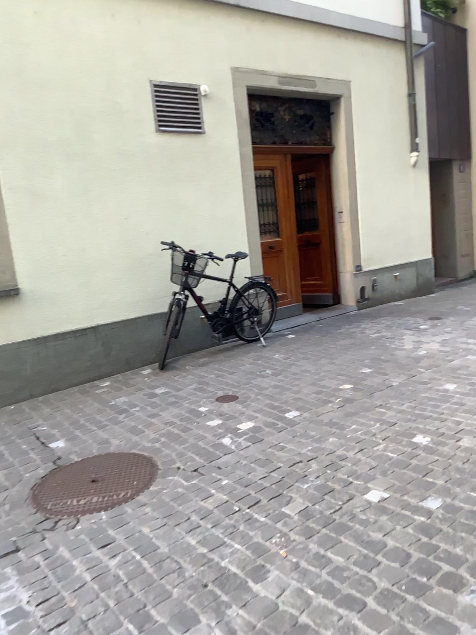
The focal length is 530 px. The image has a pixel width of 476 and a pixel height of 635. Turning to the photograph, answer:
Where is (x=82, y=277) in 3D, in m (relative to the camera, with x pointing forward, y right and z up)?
(4.98, -1.46, 0.31)

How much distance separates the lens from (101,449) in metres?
3.46

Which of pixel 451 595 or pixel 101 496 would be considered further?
pixel 101 496

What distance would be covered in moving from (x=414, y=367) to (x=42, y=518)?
3.10 meters

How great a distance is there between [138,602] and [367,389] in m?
2.54

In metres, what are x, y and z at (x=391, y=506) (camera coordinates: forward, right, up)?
(2.36, 0.69, -0.88)

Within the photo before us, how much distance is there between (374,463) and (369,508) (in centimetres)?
46

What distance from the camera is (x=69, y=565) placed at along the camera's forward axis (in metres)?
2.26

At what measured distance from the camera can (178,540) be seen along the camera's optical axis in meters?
2.33

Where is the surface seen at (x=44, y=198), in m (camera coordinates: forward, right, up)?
(4.71, -1.72, 1.00)

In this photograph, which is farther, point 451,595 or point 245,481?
point 245,481

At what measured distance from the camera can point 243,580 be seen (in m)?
2.00

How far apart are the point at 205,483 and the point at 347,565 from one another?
1025 mm

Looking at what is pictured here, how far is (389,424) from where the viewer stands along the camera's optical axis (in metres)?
3.32

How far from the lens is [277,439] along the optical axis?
131 inches

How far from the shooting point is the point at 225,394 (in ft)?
14.0

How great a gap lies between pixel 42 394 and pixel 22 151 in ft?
7.03

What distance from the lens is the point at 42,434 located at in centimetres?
379

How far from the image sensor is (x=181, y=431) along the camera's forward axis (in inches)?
142

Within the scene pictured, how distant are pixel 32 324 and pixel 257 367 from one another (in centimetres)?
207
